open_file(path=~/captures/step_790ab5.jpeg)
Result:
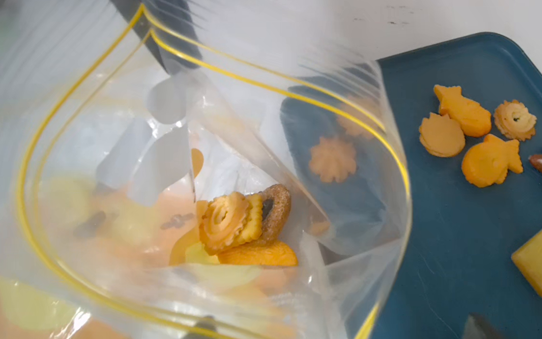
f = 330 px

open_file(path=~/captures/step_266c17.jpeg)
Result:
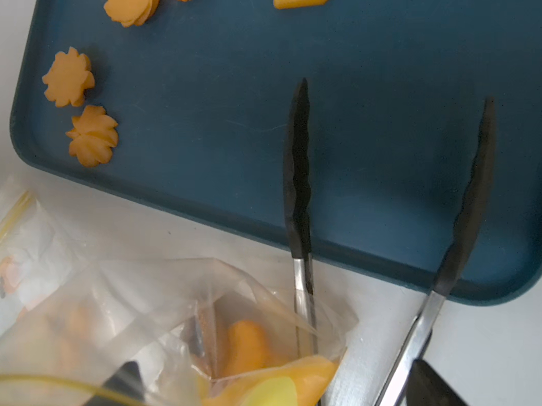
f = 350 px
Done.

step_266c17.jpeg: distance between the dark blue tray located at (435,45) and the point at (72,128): 26.3 centimetres
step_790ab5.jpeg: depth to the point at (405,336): 22.4 centimetres
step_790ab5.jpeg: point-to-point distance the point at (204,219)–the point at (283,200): 5.8 centimetres
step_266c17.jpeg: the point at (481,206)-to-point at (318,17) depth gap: 4.1 centimetres
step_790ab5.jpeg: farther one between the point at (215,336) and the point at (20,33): The point at (20,33)
